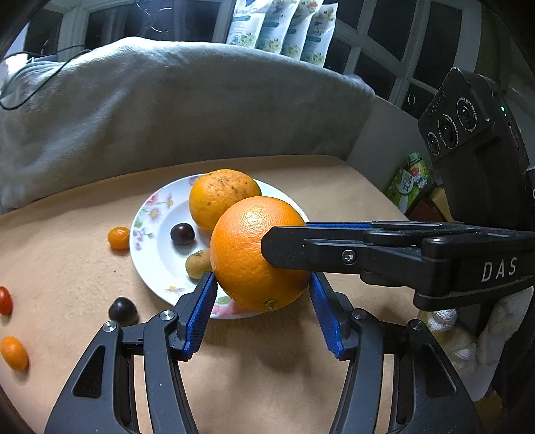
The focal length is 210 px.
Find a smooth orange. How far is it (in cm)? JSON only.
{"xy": [260, 286], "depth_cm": 9.6}
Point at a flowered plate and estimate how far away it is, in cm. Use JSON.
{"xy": [158, 261], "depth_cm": 15.9}
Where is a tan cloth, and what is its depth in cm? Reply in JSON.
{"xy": [266, 373], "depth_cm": 12.6}
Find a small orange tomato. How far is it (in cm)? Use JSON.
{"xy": [119, 235], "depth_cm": 16.5}
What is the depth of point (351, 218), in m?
0.286
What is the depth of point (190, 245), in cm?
19.5
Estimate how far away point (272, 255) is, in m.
0.087
